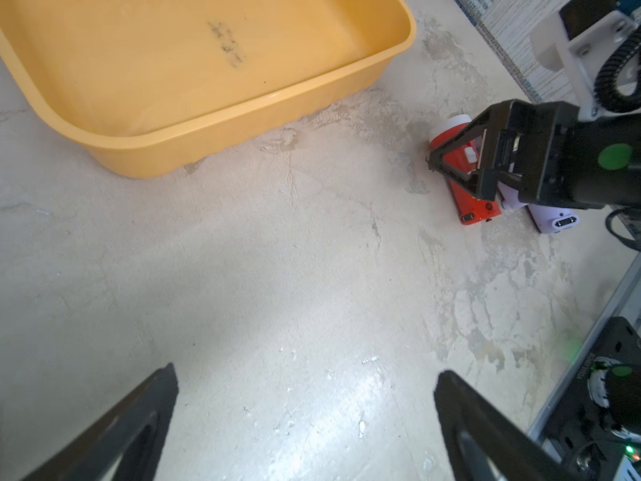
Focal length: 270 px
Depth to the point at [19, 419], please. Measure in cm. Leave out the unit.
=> 16.1
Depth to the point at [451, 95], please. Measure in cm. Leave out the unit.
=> 38.8
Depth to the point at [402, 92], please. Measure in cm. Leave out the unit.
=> 35.8
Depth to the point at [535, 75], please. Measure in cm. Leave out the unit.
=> 47.7
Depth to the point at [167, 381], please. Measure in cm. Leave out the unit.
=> 8.7
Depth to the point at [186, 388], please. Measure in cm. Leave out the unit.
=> 19.4
